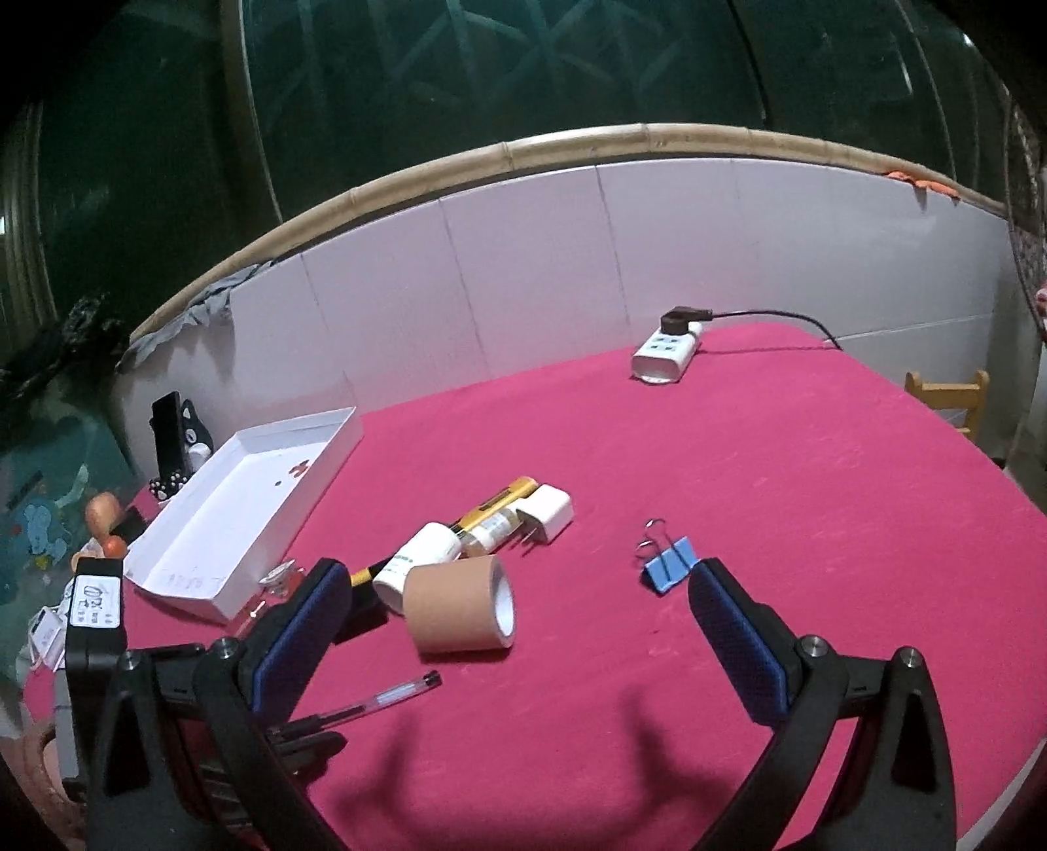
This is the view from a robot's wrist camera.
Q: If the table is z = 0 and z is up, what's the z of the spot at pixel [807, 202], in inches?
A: 6.8
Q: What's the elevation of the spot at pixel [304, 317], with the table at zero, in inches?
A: 6.4
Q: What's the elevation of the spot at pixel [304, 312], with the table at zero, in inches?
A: 6.6
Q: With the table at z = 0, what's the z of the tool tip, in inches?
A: 4.2
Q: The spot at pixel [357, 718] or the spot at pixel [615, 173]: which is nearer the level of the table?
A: spot at pixel [357, 718]
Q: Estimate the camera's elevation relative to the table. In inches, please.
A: 8.1
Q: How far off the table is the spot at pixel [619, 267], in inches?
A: 4.1
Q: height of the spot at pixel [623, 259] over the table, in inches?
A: 4.5
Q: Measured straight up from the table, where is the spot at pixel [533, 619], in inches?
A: 0.0
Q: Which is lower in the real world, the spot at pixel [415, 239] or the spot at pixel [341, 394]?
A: spot at pixel [341, 394]
